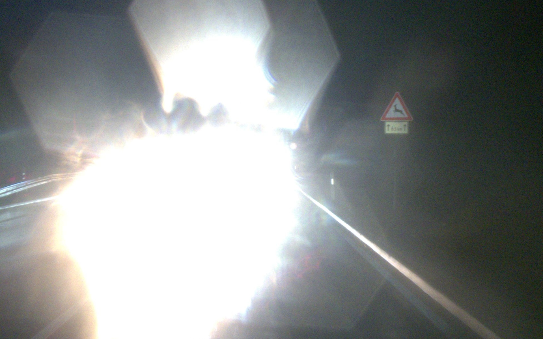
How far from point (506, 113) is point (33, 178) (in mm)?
19523

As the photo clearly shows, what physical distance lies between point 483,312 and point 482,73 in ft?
50.4

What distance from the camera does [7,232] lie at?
2008 centimetres

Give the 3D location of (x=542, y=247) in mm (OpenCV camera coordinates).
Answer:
(3850, 1143, 13680)

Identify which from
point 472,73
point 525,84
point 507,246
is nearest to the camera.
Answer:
point 507,246

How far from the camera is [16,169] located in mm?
34477

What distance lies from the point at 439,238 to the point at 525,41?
7738mm

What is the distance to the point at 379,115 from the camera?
2440 centimetres

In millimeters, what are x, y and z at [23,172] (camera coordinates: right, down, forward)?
(-8765, 223, 34511)

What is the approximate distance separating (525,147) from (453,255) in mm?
6522

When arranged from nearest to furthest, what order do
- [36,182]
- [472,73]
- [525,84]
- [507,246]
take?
[507,246] → [525,84] → [472,73] → [36,182]

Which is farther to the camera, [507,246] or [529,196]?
[529,196]

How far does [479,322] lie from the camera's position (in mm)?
8728

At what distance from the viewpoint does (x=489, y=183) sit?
2149cm

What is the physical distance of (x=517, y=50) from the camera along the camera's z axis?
800 inches

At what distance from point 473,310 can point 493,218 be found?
7346 mm

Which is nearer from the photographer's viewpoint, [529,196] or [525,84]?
[529,196]

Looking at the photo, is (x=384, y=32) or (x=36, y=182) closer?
(x=384, y=32)

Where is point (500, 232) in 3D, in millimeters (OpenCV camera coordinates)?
(3751, 1077, 15745)

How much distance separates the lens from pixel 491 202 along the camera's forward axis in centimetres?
1721

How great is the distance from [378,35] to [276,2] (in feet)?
67.7

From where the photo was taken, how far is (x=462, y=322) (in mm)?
9019

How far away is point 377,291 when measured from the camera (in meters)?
24.4
